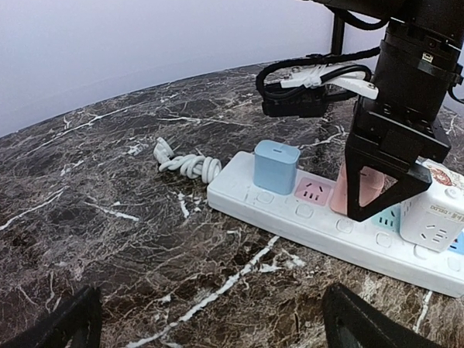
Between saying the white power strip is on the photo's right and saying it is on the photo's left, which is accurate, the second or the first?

the first

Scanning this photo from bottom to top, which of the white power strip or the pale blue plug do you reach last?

the pale blue plug

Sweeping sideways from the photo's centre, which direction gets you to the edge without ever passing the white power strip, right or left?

left

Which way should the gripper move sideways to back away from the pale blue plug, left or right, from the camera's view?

left

